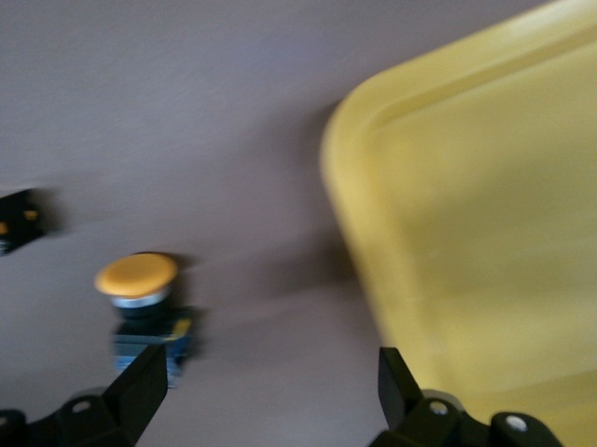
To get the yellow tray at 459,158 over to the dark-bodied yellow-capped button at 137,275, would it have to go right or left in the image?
left
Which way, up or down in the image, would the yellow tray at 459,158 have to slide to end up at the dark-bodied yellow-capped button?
down
